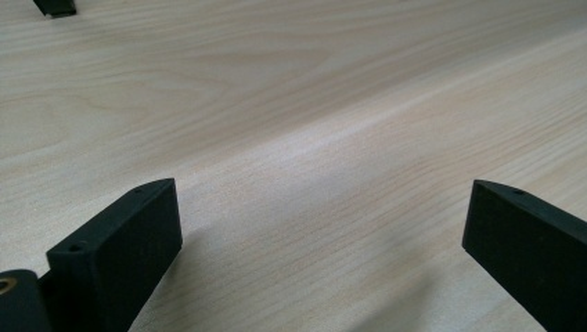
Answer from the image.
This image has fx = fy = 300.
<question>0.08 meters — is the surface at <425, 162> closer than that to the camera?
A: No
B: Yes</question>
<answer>A</answer>
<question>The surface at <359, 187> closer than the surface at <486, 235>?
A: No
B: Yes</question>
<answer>A</answer>
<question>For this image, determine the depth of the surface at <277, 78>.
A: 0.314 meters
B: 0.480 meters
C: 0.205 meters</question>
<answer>C</answer>
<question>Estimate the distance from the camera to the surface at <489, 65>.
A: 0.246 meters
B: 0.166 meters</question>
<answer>A</answer>
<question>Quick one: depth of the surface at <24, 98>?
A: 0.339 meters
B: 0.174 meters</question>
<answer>B</answer>
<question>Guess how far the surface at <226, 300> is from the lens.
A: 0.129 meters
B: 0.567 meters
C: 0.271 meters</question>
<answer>A</answer>
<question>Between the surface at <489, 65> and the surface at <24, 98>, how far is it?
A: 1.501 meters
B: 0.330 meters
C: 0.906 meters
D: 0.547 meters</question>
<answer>B</answer>
